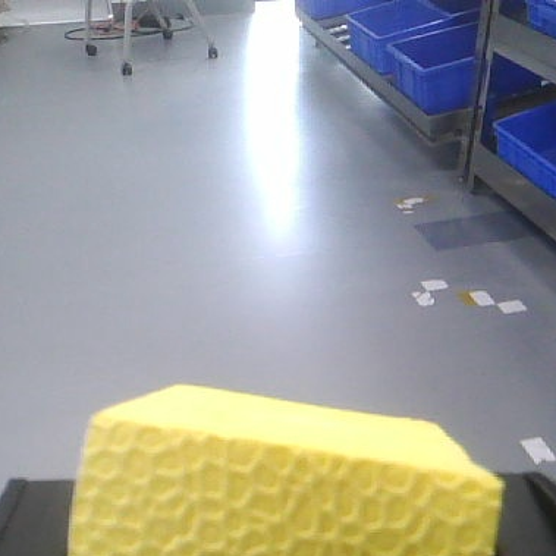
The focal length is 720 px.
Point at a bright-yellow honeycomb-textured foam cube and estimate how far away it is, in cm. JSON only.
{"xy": [273, 550], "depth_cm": 8.8}
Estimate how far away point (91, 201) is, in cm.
252.5
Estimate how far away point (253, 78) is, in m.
3.563
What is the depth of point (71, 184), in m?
2.642
